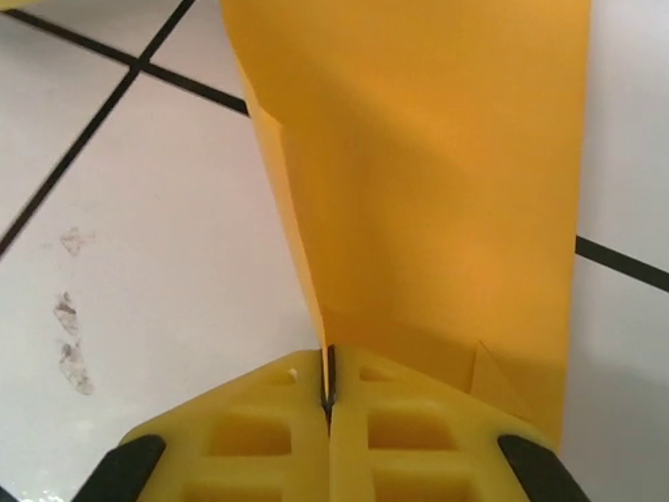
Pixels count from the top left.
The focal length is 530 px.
What left/right and up/down correction puts the paper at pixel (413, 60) dead ahead of the jaws?
1. 2.1 centimeters left, 4.2 centimeters up
2. 2.1 centimeters right, 4.2 centimeters up
3. 2.1 centimeters left, 4.2 centimeters down
4. 2.1 centimeters right, 4.2 centimeters down
2. 2.1 centimeters right, 4.2 centimeters up
How far does the arm still need to advance before the fingertips are even with the paper?
1. 5.9 centimeters
2. 8.4 centimeters
3. 4.2 centimeters
1. 5.9 centimeters
